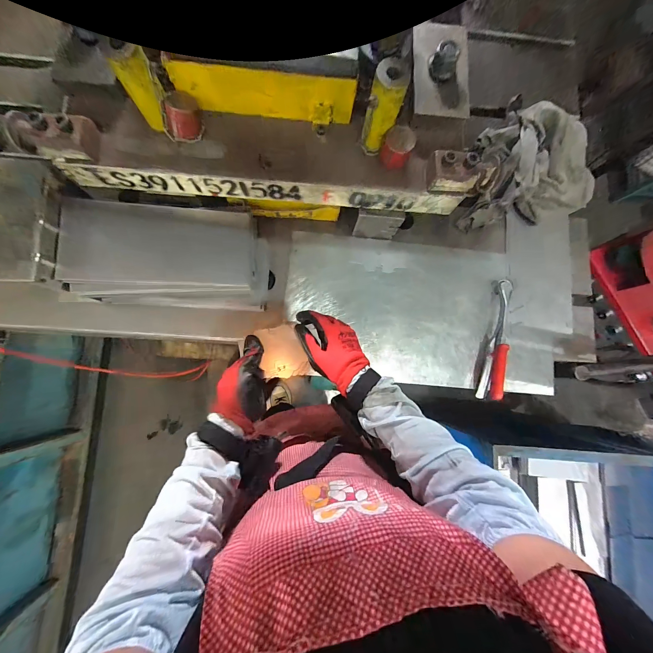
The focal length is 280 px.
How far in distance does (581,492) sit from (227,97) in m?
1.664

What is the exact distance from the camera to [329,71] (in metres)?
0.350

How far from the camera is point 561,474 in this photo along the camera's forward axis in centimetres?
112.0

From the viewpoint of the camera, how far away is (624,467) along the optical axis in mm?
1079

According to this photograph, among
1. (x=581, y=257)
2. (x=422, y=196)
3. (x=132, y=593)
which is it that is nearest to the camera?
(x=132, y=593)

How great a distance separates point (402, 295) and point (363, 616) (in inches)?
17.27

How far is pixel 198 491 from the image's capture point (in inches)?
12.13

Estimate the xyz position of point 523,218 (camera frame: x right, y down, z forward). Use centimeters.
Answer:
(37.7, -20.8, 54.1)

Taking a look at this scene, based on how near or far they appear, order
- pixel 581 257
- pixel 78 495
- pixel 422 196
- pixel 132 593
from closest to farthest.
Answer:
pixel 132 593, pixel 422 196, pixel 581 257, pixel 78 495

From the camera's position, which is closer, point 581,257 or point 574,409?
point 581,257

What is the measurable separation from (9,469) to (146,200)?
109.5 centimetres

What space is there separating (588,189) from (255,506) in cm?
76.6

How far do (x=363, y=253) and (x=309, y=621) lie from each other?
0.489 metres

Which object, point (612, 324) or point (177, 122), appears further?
point (612, 324)

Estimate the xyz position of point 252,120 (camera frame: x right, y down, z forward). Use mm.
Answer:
(-108, -301, 413)

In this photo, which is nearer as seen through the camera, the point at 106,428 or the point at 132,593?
the point at 132,593

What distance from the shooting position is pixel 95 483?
132.6cm

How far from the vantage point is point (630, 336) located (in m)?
0.865

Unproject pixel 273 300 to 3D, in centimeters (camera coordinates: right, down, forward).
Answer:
(-9.5, -4.6, 50.1)

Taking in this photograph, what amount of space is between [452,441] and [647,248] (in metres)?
0.875

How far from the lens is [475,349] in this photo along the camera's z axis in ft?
1.700

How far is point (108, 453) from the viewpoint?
137.8 centimetres

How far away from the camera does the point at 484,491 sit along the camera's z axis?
11.28 inches
